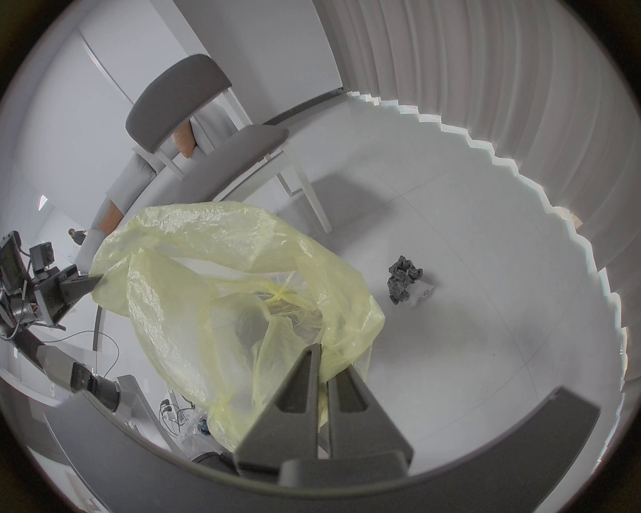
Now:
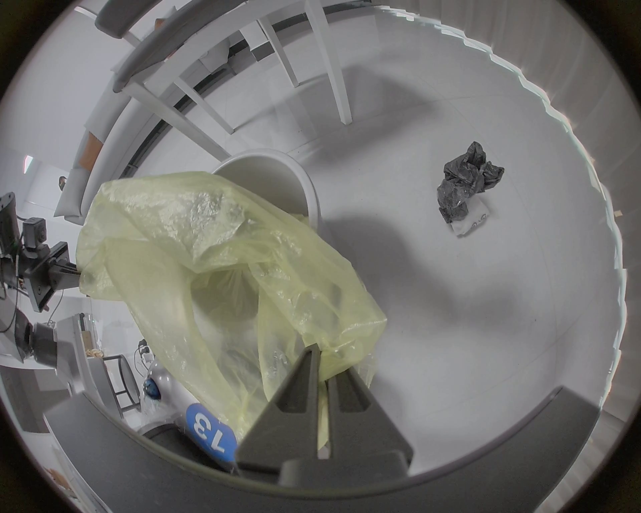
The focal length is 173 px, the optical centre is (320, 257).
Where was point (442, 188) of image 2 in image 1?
[389, 283]
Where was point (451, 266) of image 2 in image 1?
[408, 330]
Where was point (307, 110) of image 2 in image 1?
[300, 220]
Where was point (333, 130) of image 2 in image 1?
[319, 238]
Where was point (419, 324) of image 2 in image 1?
[390, 373]
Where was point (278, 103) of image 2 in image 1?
[278, 211]
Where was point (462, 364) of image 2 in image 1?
[432, 398]
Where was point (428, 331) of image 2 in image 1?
[398, 377]
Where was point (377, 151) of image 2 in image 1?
[350, 254]
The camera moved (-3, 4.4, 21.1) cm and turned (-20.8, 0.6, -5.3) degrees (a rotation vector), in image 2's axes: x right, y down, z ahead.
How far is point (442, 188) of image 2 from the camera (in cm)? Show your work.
Same point in image 1: (389, 283)
Lens distortion: too large to triangulate
Depth ≈ 25.6 cm
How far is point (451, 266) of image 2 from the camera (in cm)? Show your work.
Same point in image 1: (408, 330)
Lens distortion: too large to triangulate
Depth ≈ 31.7 cm
